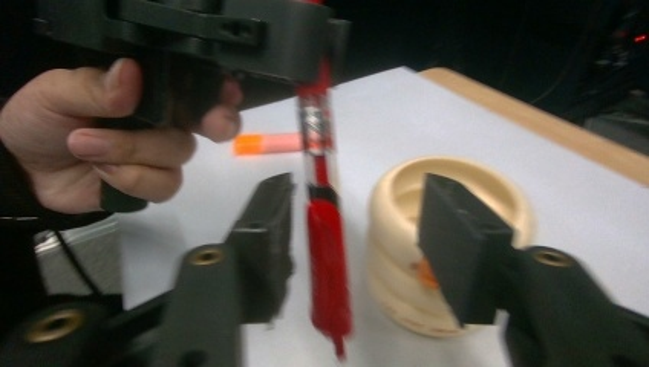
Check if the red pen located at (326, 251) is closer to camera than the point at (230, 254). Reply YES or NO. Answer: NO.
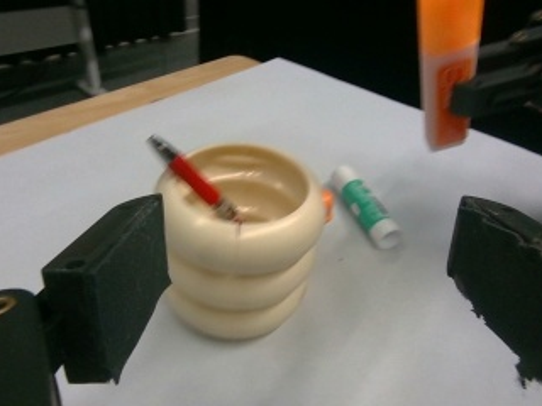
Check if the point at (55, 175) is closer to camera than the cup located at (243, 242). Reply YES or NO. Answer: NO.
